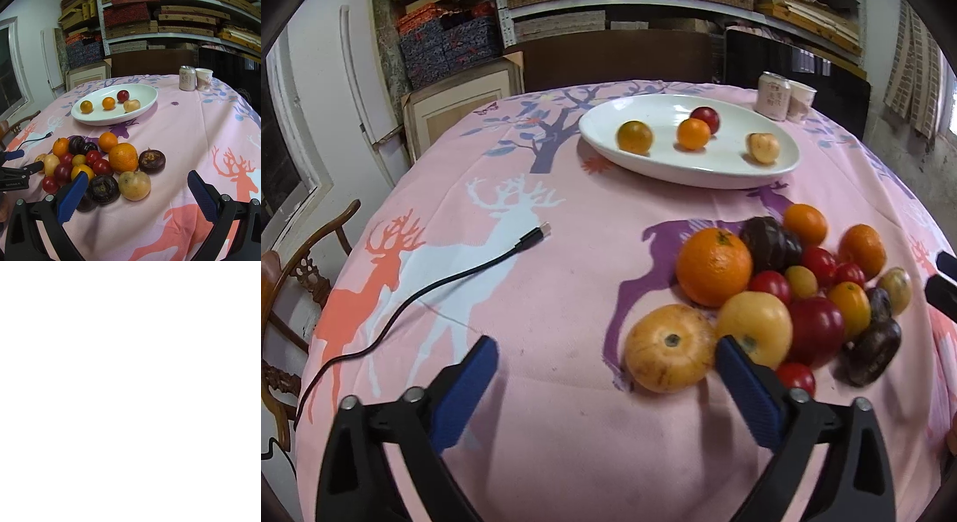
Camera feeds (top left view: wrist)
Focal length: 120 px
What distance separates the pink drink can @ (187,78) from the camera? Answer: Approx. 38.7 centimetres
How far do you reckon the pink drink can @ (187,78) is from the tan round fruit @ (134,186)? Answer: Approx. 41.0 centimetres
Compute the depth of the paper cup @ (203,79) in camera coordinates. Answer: Approx. 37.2 centimetres
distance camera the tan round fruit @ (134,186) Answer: Approx. 13.2 centimetres
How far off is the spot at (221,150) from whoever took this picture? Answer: Approx. 17.6 centimetres
